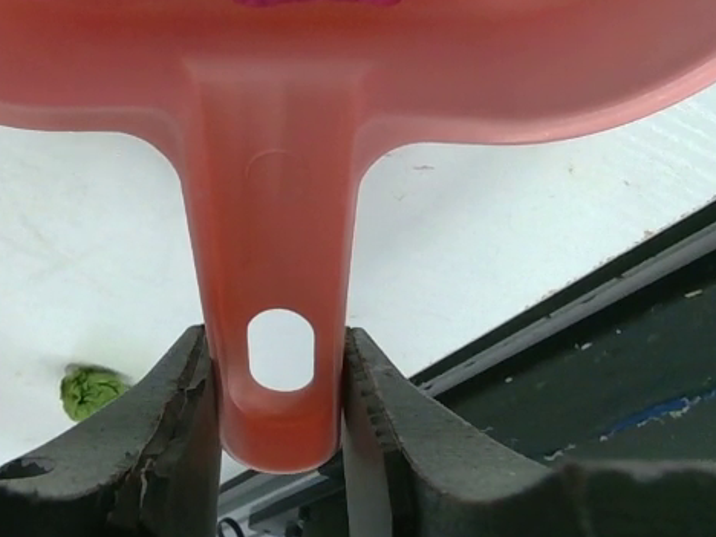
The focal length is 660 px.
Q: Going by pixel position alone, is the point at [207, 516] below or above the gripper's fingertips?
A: The point at [207, 516] appears below the gripper's fingertips in the photo.
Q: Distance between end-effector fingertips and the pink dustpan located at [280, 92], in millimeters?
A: That's about 69 mm.
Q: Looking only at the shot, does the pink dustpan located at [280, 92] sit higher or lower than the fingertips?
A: The pink dustpan located at [280, 92] is higher in the shot.
